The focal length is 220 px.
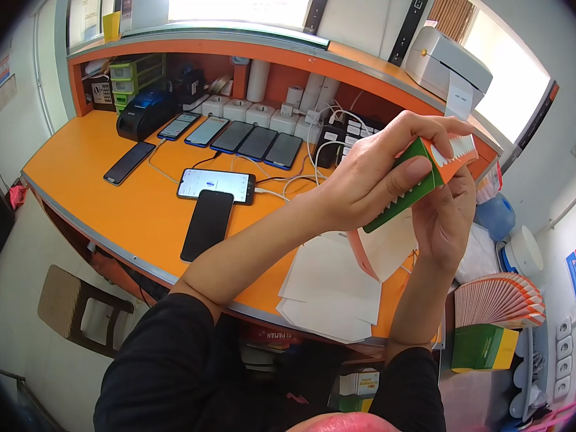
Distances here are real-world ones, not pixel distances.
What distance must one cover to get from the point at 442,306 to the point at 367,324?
5.78 inches

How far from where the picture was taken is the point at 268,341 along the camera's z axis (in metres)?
0.730

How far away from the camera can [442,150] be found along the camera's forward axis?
0.360ft

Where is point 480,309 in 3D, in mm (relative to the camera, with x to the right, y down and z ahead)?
(434, 213, 321)

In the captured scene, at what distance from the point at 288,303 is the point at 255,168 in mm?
330

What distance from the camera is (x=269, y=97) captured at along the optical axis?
27.52 inches

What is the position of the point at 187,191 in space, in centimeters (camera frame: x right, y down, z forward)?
(-21.7, -5.2, 44.0)

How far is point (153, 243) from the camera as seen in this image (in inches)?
14.20

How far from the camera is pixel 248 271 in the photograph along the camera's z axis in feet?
0.786

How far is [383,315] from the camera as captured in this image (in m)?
0.364

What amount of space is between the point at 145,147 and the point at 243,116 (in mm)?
317

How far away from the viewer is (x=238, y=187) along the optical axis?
0.470m

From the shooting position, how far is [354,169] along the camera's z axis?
0.144 m

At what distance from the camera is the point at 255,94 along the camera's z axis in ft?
2.264

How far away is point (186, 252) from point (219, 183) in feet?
0.565

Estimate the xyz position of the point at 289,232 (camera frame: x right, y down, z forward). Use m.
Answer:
(0.001, 0.016, 0.205)
